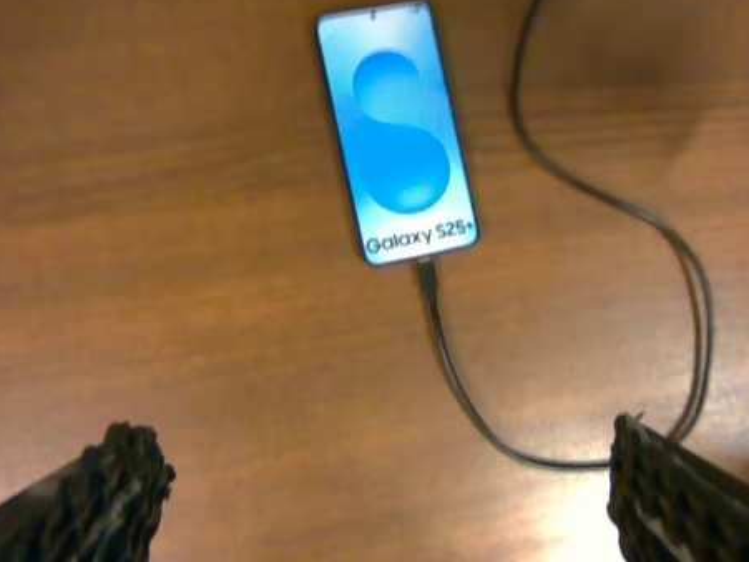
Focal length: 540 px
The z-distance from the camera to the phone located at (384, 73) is 0.345m.
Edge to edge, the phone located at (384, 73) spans 0.077m.
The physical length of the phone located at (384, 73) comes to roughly 0.164m.
